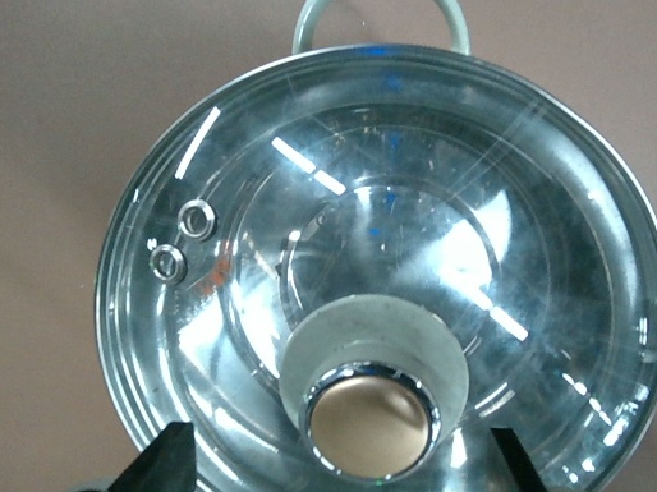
Do you know how wide the tan knob seen at [371, 418] is (millimetres)? Just the number.
Answer:
38
Estimate the distance from the camera to the tan knob seen at [371, 418]. [millimetres] Just the number.
Answer:
151
